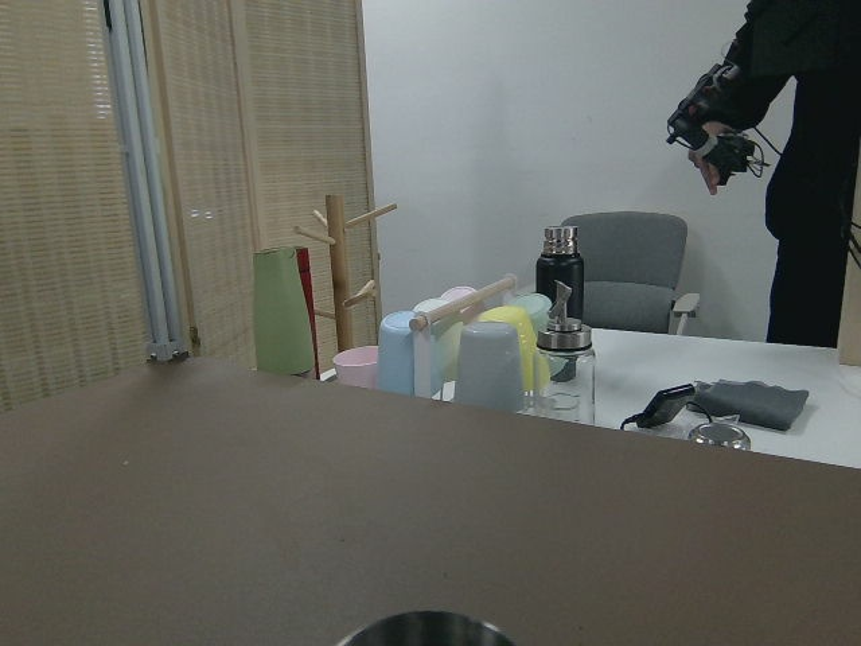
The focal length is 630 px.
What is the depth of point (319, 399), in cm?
62.1
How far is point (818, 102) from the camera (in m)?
1.04
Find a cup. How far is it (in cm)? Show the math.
Position in the image: (489, 362)
Opposite edges: (459, 361), (520, 368)
Apparent size = √((520 - 459)² + (368 - 361)²) = 61 px
True size ≈ 6.1 cm
Distance from the camera = focal length × true size / apparent size = 630 × 6.1 / 61 = 63.0 cm
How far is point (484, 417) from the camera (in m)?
0.55
